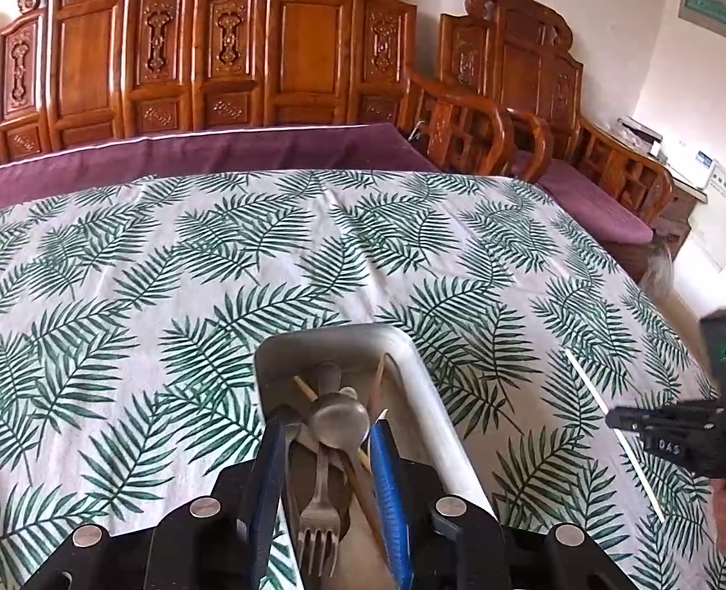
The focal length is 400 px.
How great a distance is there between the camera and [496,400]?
0.340m

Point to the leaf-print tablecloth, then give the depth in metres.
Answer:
[85,295], 0.346 metres

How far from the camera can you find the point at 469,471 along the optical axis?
0.225m

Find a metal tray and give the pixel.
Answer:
[425, 385]

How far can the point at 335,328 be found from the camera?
0.300 meters

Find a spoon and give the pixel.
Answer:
(341, 421)

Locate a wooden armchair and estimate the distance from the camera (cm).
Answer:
(521, 83), 129.4 cm

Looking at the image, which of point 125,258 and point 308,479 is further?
point 125,258

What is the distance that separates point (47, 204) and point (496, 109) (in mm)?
890

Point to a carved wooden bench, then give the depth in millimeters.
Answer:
[214,45], 960 millimeters

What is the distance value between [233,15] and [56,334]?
3.590ft

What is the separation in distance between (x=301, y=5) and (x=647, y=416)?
4.248 ft

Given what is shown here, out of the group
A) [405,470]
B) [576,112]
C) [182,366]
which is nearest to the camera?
[405,470]

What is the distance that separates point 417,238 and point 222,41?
0.957 meters

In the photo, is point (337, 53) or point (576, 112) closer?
point (337, 53)

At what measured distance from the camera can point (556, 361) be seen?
0.394m

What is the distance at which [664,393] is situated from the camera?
38.9 cm

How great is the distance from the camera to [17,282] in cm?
34.1

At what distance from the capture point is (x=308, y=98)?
1.132 meters

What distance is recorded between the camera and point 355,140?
1.086 metres

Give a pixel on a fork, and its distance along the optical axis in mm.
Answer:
(320,530), 216 mm

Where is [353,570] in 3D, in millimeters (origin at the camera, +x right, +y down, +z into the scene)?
(-3, 162, 193)

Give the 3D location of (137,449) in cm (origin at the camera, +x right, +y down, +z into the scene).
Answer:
(-16.6, 11.2, 24.2)
